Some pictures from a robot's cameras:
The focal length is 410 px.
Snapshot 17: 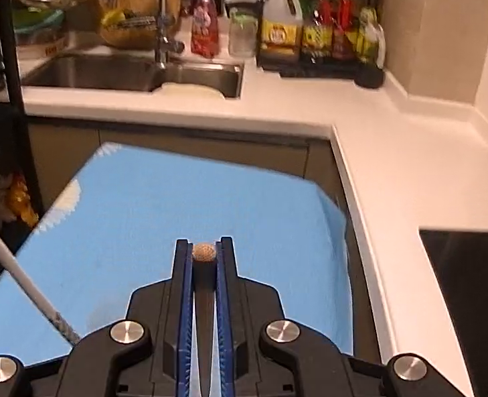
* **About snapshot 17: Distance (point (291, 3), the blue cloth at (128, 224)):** 91.0 cm
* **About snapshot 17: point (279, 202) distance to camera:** 76.9 cm
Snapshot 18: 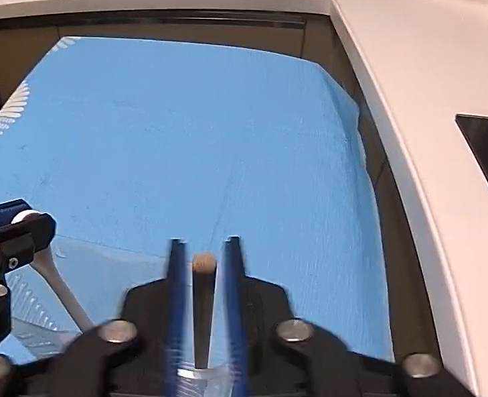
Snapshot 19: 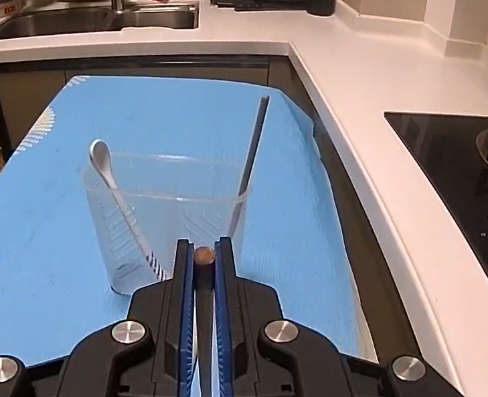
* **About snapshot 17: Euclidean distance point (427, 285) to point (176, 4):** 118.7 cm
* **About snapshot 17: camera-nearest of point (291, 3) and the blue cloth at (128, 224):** the blue cloth at (128, 224)
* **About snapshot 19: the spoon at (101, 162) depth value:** 36.6 cm
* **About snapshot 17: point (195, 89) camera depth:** 122.8 cm
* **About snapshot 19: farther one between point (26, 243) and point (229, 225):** point (26, 243)
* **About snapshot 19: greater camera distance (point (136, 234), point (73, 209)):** point (73, 209)
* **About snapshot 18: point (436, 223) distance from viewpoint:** 36.8 cm
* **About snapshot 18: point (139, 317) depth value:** 8.5 cm
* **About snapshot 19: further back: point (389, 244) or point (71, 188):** point (71, 188)
